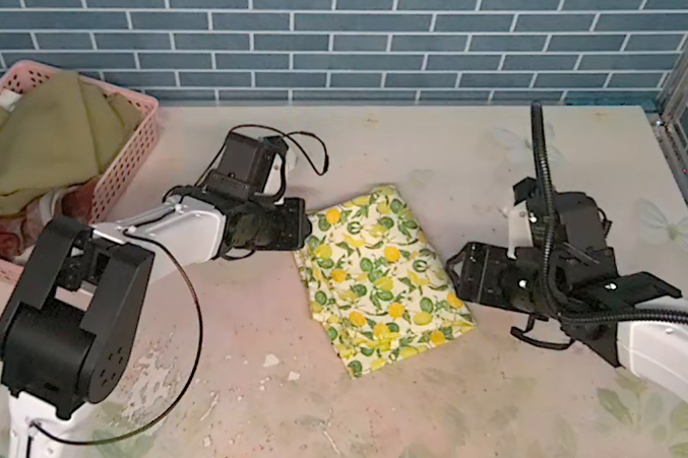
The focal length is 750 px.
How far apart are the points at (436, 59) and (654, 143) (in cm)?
38.1
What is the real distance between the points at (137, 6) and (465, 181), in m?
0.564
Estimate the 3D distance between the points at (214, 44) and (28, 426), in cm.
72.3
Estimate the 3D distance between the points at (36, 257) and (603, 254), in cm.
50.5
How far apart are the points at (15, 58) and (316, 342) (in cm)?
65.8
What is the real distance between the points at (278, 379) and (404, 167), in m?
0.404
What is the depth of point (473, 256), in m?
0.820
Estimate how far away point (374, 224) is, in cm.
103.9
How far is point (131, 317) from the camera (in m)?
0.600
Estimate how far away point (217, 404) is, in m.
0.915
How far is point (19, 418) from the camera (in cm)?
59.8
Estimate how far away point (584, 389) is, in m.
0.929
